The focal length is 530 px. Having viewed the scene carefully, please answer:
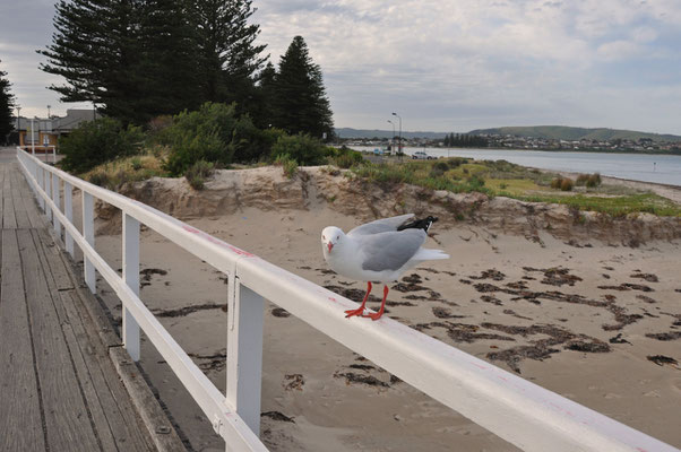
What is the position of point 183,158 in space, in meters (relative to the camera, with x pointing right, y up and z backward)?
(-3.96, 1.70, -13.48)

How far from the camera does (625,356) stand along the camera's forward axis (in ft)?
21.4

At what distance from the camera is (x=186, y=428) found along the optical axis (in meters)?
3.40

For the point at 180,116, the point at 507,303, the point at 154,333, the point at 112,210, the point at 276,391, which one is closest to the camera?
the point at 154,333

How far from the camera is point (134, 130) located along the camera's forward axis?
64.4ft

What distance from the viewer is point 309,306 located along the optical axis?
1.46 metres

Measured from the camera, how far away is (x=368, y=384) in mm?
5066

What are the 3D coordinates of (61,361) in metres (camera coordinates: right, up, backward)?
(-1.80, -0.87, -3.45)

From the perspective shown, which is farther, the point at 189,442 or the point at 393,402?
the point at 393,402

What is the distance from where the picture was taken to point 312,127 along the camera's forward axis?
47.8 metres

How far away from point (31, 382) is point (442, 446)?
2835 mm

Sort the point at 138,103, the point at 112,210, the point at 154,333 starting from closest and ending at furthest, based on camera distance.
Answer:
the point at 154,333 → the point at 112,210 → the point at 138,103

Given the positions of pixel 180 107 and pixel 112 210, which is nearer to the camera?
pixel 112 210

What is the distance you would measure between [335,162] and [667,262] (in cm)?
896

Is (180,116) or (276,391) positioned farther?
(180,116)

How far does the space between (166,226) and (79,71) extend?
39811mm

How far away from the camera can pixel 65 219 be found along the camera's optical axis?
6.08 metres

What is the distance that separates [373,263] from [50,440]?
6.03 feet

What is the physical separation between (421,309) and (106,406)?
18.2 ft

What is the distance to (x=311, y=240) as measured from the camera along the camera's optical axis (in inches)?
451

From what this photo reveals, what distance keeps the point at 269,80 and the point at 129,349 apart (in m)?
53.5

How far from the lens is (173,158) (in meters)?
13.5

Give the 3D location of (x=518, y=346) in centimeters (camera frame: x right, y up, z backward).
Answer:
(218, -147, -652)
